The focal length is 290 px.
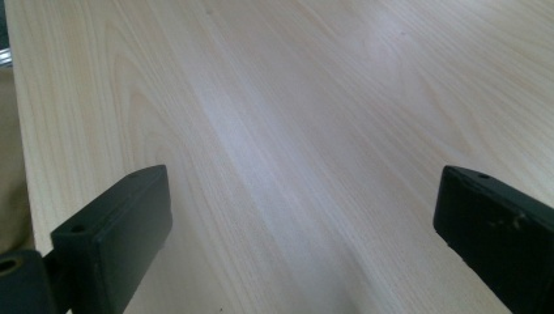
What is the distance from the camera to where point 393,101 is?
19.1 centimetres

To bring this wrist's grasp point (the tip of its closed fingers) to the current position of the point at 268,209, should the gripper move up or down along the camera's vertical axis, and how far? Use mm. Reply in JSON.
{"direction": "down", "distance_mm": 22}

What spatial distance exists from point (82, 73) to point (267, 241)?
0.177m

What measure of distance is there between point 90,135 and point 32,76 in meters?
0.076

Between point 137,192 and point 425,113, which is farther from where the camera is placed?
point 425,113

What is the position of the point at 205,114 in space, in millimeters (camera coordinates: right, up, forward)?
(-46, 27, 184)

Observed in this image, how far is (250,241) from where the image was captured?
0.145 m

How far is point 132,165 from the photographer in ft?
0.545

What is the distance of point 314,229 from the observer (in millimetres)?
148

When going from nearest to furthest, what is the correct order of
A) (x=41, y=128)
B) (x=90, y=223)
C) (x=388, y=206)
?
(x=90, y=223), (x=388, y=206), (x=41, y=128)

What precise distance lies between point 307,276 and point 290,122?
0.092m

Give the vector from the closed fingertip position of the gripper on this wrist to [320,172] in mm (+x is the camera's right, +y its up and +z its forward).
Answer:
(17, -2, 52)

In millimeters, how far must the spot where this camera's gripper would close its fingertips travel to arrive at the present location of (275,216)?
48

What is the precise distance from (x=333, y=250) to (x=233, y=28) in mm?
183

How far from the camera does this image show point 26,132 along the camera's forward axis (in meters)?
0.177

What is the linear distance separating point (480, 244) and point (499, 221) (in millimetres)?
10

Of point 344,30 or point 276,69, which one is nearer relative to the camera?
point 276,69

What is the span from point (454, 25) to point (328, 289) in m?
0.231

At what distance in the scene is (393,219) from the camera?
0.497 ft

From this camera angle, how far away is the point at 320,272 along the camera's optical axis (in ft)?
0.454

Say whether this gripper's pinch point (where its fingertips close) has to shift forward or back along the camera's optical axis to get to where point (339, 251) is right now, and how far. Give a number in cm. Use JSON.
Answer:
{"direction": "forward", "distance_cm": 3.1}

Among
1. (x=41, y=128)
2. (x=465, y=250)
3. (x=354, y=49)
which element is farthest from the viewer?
(x=354, y=49)

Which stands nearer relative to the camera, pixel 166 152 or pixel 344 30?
pixel 166 152

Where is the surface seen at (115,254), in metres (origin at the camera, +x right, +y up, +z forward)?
(-0.037, -0.022, 0.065)

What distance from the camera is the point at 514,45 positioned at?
22.1cm

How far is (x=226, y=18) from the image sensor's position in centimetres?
23.2

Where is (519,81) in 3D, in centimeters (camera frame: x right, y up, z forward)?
(17.4, 5.4, 20.2)
